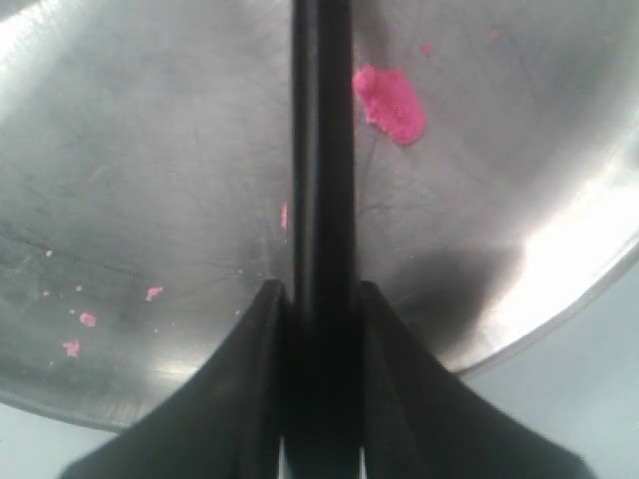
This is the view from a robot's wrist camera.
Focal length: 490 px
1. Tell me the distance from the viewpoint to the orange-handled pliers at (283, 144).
I don't see any orange-handled pliers in this image.
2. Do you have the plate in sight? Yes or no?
Yes.
